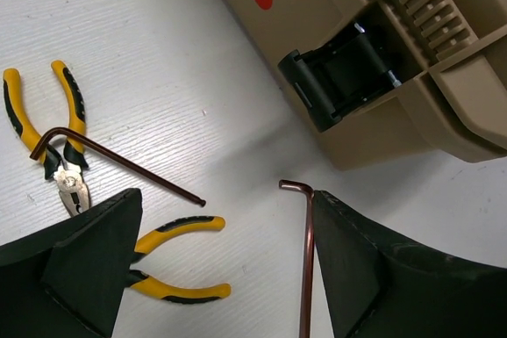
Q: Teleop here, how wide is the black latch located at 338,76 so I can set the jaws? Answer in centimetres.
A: roughly 6.1 centimetres
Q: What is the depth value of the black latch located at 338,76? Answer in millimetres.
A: roughly 211 millimetres
